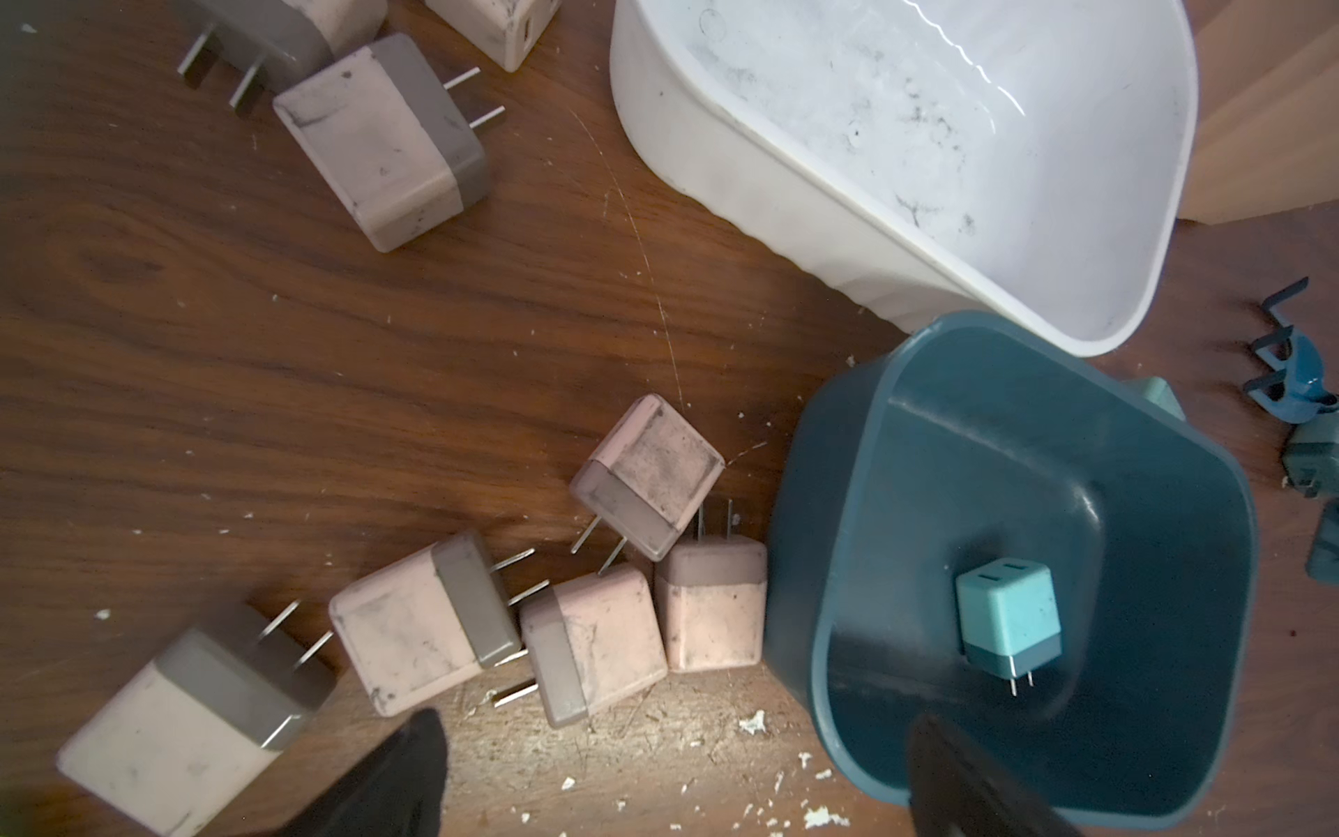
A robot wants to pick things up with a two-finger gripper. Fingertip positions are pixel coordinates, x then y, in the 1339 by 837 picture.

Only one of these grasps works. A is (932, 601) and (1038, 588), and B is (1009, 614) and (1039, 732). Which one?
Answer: A

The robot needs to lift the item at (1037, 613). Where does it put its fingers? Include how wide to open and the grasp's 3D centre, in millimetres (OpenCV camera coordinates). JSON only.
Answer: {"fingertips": [[971, 688], [1011, 534]], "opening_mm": 78, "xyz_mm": [170, 82, 248]}

